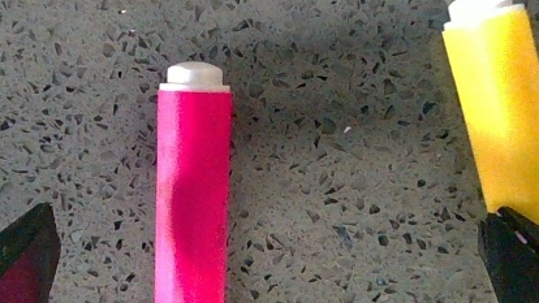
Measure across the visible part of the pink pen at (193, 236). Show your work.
Real span: about 1.5 cm
Edges: (157, 236), (227, 237)
Span in the image = sqrt((227 - 157)^2 + (237 - 236)^2) = 70 px
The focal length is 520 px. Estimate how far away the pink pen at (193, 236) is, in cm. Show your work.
Depth = focal length * real span / span in the image = 520 * 1.5 / 70 = 11.1 cm
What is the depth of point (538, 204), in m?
0.09
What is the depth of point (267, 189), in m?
0.11
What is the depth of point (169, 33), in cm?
11.4
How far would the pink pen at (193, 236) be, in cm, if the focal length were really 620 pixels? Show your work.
Depth = focal length * real span / span in the image = 620 * 1.5 / 70 = 13.3 cm
